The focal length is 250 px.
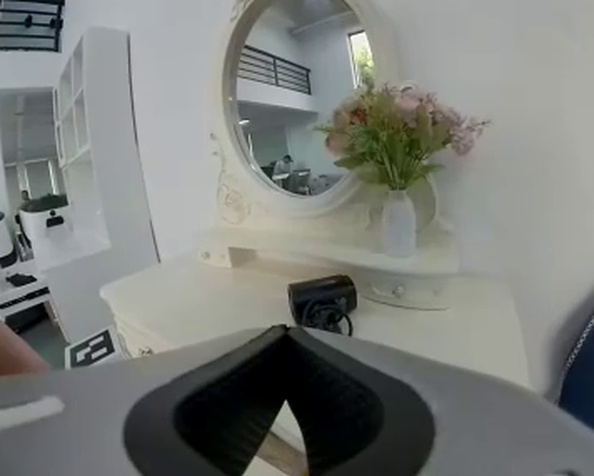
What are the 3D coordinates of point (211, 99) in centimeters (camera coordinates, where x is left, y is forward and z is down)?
(26.2, 67.7, -41.8)

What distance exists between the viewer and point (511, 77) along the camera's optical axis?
0.34 meters

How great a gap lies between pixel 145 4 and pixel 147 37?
19.3 cm

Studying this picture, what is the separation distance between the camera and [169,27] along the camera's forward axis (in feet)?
2.42

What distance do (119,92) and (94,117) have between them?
18.6cm

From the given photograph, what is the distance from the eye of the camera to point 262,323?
0.47 meters

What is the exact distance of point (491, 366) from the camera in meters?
0.28

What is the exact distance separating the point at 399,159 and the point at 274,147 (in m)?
0.39

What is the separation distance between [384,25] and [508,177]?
1.289 feet

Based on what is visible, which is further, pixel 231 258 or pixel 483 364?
pixel 231 258

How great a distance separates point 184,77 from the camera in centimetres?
76.7

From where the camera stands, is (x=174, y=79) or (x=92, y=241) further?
(x=92, y=241)

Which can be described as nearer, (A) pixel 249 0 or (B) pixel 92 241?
(A) pixel 249 0

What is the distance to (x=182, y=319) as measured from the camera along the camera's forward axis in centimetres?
49.4

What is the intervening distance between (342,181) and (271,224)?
0.845 ft

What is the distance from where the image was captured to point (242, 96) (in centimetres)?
67.5

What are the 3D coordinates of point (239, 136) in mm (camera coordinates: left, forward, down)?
(173, 708, -304)

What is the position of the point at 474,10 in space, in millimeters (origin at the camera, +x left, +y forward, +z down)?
(-351, 316, -423)

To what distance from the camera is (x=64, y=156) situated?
1.23 m

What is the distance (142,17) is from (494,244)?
1.59 metres

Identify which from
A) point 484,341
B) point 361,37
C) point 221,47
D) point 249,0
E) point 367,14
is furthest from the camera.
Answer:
point 221,47

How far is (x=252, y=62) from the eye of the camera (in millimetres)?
622

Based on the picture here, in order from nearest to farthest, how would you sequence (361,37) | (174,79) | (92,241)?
1. (361,37)
2. (174,79)
3. (92,241)
